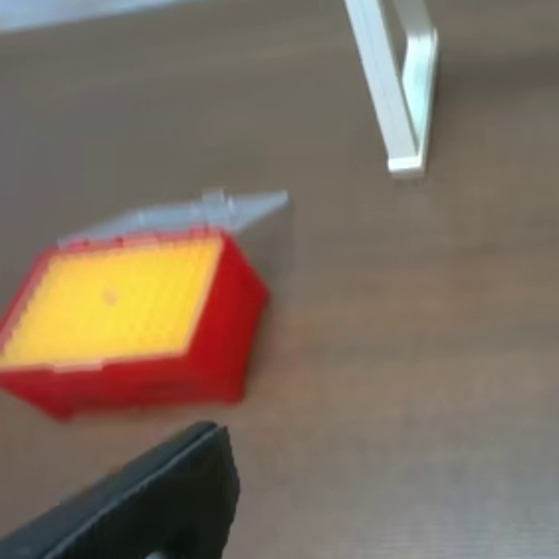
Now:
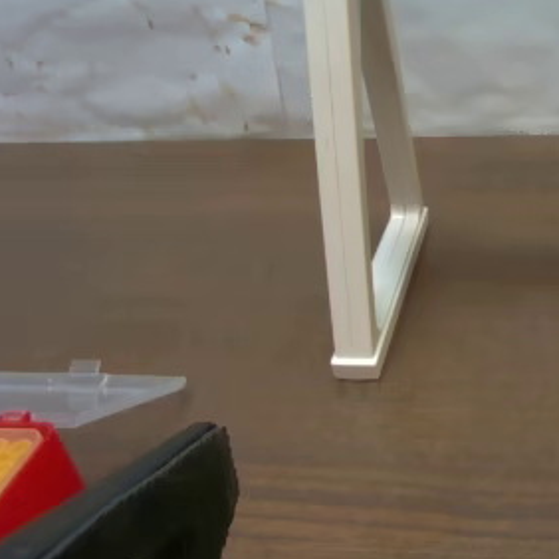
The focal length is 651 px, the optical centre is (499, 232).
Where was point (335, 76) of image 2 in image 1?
out of view
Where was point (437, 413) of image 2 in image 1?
[471, 193]
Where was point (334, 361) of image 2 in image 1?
[390, 167]
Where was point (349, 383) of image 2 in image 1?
[404, 181]
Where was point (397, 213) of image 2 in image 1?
[412, 38]
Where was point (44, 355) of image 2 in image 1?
[178, 193]
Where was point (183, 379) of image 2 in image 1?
[285, 193]
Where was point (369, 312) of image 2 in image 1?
[408, 123]
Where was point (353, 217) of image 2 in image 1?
[386, 58]
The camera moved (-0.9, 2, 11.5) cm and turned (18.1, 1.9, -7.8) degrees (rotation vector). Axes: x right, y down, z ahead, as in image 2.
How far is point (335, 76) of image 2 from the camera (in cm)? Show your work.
Match in image 1: out of view, so can't triangulate
Depth ≈ 30.0 cm
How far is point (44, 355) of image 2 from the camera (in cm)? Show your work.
Match in image 1: (178, 193)
Lens distortion: small
With the camera's turn undone = (178, 193) rotated by (-18.1, -1.9, 7.8) degrees = (138, 355)
Shift in x = 138 - 44 = 94 px
Pixels from centre = 138 - 499 = -361 px
Depth = (focal length * move right - pixels from centre * move ahead) / shift = (651 * (-0.9) - (-361) * 11.5) / 94 = (-585.9 - (-4151.5)) / 94 = 3565.6 / 94 = 37.9 cm
